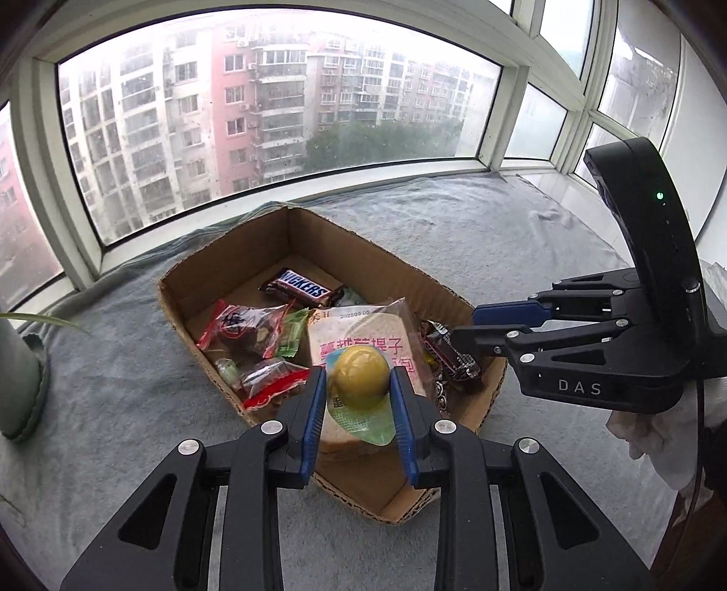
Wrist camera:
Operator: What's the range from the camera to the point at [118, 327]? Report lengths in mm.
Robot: 224
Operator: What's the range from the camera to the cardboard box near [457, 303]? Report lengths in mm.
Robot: 221
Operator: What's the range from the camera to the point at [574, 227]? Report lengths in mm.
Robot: 517
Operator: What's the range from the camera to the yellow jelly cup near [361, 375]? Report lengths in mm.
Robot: 115
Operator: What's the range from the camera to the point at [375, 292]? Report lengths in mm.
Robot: 272
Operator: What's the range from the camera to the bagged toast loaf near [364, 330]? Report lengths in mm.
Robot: 206
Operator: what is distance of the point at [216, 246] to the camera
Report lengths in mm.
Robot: 236
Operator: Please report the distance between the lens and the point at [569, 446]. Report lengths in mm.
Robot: 191
